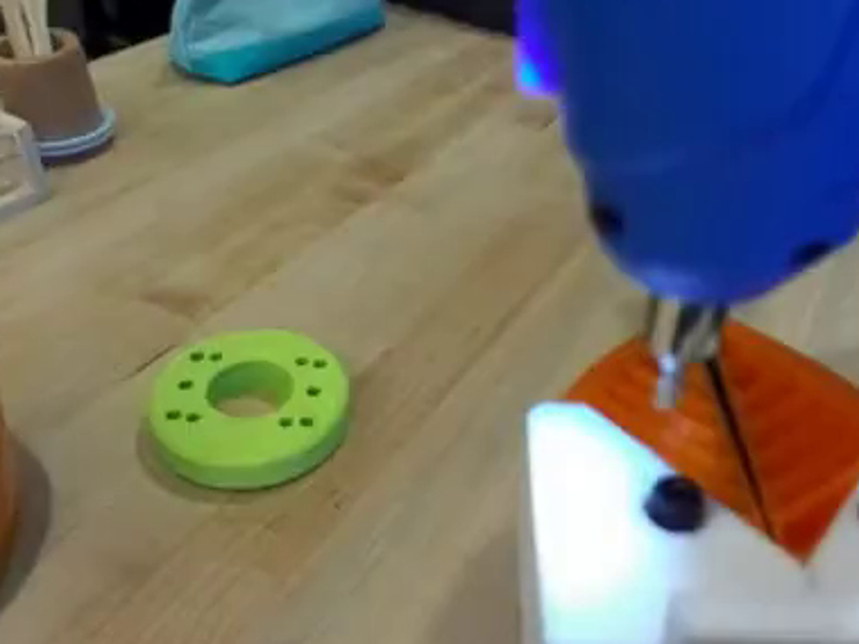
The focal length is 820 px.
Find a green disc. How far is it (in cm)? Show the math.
Location: (234, 450)
Opposite edges: (148, 418), (346, 402)
Apparent size = √((346 − 148)² + (418 − 402)²) = 199 px
Actual size ≈ 8.4 cm
Distance = focal length × actual size ÷ apparent size = 820 × 8.4 ÷ 199 = 34.6 cm
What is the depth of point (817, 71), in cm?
7.3
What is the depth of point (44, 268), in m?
0.460
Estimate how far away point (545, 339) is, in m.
0.449
